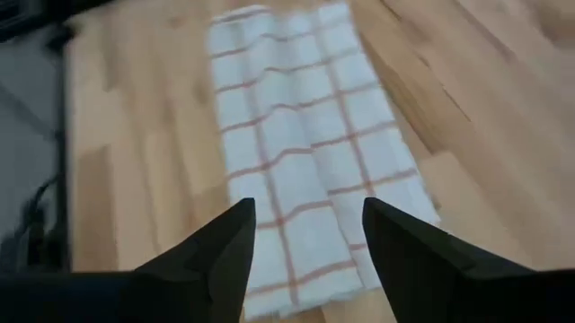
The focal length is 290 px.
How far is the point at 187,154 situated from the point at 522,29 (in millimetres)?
429

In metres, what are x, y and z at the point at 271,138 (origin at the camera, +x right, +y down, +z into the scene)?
(-0.016, -0.027, 0.332)

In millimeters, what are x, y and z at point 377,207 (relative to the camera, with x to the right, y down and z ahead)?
(30, 15, 95)

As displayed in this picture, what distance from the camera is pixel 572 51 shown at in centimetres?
32.4

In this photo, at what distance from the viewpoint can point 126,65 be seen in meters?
0.431

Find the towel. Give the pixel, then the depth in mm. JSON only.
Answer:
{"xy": [296, 135], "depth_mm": 329}

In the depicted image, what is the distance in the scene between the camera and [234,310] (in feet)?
0.255

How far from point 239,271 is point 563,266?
0.965ft

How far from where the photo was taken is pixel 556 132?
28.8 cm

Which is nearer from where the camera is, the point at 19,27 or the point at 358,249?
the point at 358,249

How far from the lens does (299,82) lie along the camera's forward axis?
361 mm

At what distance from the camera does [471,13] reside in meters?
0.372

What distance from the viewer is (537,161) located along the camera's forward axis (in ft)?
0.913

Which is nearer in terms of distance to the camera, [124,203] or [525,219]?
[525,219]

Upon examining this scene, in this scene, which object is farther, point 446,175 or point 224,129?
point 224,129

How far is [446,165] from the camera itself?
0.290m

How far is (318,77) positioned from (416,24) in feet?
0.497

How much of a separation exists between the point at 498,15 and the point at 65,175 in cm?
57.4
